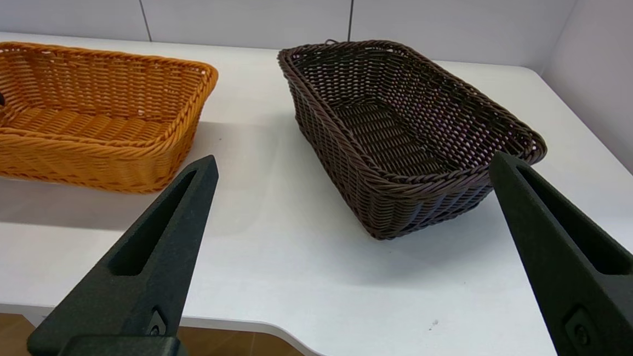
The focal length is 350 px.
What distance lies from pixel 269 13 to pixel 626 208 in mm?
598

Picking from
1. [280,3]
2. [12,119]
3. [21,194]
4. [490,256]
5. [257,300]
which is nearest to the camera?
[257,300]

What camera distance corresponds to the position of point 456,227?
13.56 inches

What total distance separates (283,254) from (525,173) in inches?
9.40

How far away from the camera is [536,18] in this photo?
0.62 metres

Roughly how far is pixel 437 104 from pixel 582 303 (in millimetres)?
378

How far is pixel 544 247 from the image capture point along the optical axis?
8.7cm

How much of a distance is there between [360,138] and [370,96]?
0.10m

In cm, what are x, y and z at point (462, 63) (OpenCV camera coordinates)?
(28.6, -22.4, 68.9)

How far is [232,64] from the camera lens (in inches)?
26.00

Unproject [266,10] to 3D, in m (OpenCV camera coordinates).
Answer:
(-0.090, -0.303, 0.642)

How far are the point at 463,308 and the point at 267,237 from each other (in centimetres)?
17.6

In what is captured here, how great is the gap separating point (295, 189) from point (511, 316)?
22.8 centimetres

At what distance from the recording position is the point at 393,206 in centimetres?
28.4

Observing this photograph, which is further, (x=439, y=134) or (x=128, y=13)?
(x=128, y=13)

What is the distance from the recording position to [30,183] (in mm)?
381

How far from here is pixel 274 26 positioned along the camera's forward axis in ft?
2.16

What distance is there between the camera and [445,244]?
1.074ft

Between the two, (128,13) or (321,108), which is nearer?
(321,108)

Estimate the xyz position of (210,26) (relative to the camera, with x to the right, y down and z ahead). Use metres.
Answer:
(-0.198, -0.285, 0.665)

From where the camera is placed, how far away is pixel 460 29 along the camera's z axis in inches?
25.36

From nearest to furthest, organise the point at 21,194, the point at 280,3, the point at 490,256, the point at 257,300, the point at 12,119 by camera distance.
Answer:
the point at 257,300 < the point at 490,256 < the point at 21,194 < the point at 12,119 < the point at 280,3

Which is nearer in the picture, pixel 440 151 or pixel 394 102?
pixel 440 151
